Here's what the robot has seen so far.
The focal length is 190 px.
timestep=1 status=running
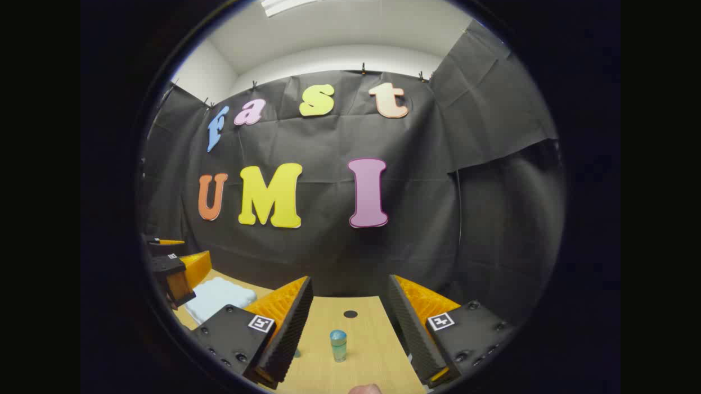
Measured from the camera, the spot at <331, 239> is 768 millimetres away.
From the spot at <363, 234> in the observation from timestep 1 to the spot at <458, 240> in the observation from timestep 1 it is 470 millimetres.
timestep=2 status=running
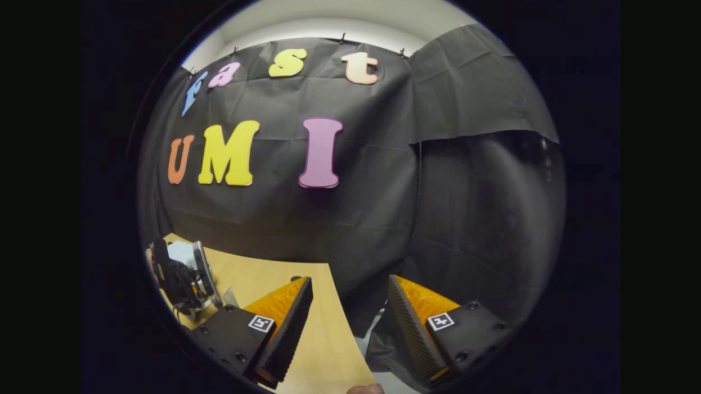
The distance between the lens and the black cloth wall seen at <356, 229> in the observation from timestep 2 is 799 millimetres.
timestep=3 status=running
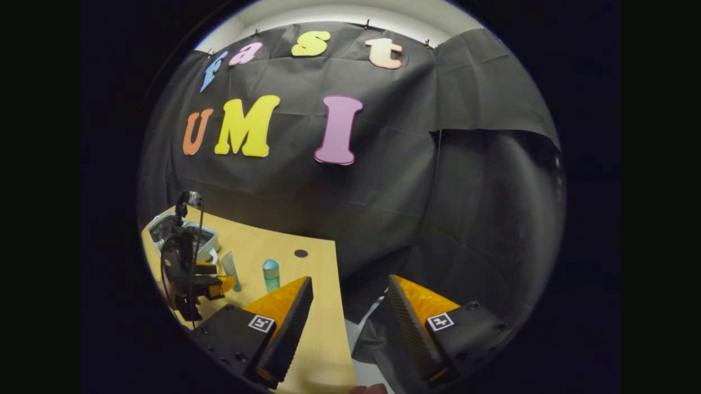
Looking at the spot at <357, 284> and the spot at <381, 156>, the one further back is the spot at <357, 284>.
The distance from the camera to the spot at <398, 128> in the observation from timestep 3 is 746 millimetres.
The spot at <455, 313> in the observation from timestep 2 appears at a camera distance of 66 millimetres.
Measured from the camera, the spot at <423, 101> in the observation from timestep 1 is 826 millimetres away.
